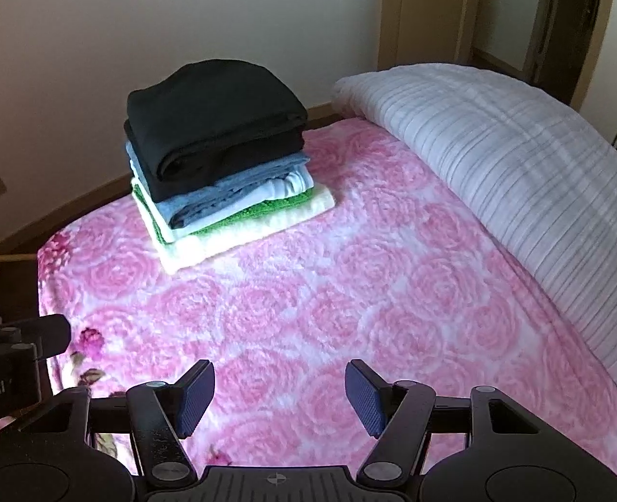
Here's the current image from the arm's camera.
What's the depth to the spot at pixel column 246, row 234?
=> 625 millimetres
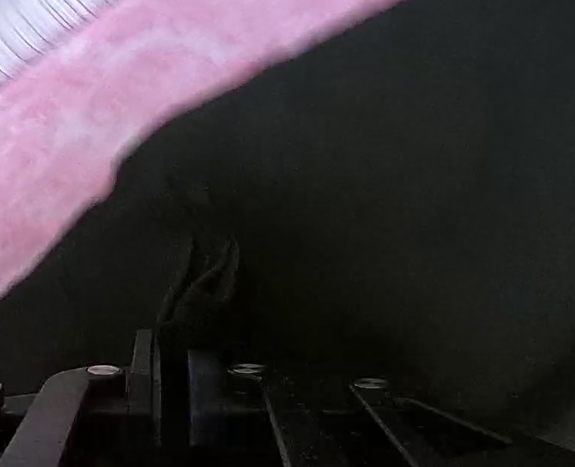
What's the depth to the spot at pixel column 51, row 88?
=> 604 millimetres
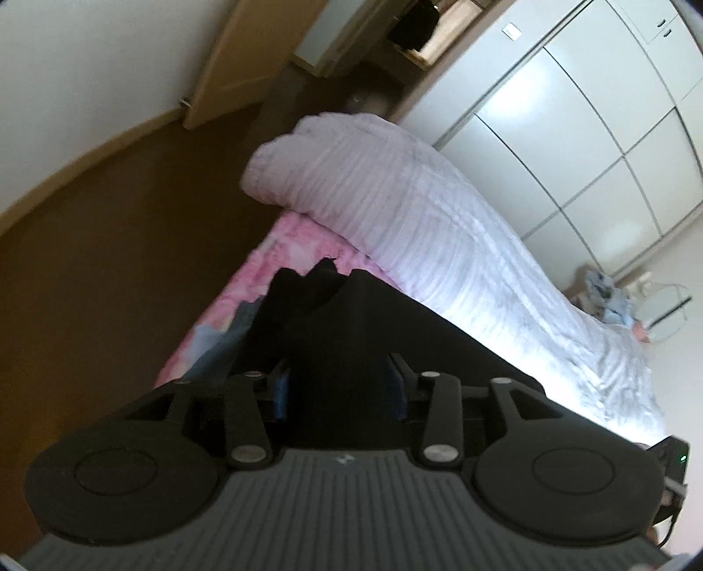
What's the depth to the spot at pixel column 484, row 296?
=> 686 millimetres
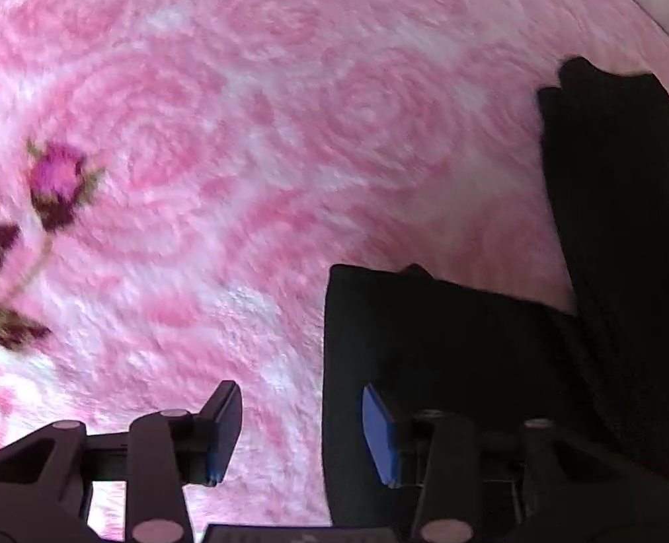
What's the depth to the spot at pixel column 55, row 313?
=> 192 millimetres
